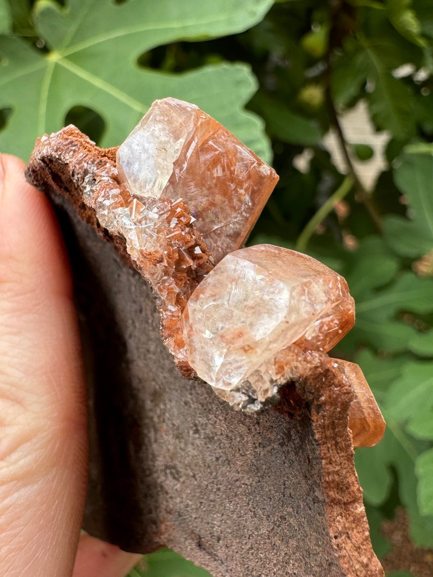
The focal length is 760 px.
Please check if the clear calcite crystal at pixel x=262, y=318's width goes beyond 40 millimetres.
No.
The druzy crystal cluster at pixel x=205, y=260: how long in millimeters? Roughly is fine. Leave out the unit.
70
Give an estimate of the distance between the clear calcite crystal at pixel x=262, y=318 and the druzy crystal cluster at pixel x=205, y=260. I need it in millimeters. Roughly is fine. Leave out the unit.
18
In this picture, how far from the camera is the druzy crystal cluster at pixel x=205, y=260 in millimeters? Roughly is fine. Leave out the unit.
126
